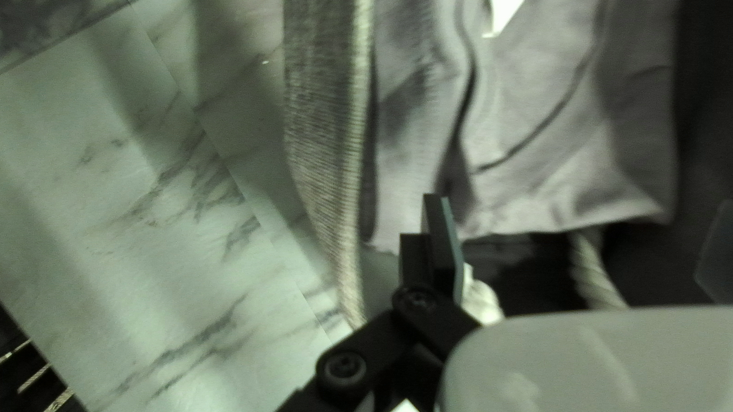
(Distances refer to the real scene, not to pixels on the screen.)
The point at (14, 245) to the point at (141, 131), how far?
approximately 10.0 cm
Work out which of the point at (150, 148) and the point at (400, 20) is closer to the camera.
the point at (400, 20)
Distance of the point at (14, 245) from the lens?
approximately 27.0 cm
What's the camera depth reading for the point at (514, 170)?
approximately 23.7 cm
So how far away from us is the point at (141, 131) in this picture?
approximately 26.3 cm
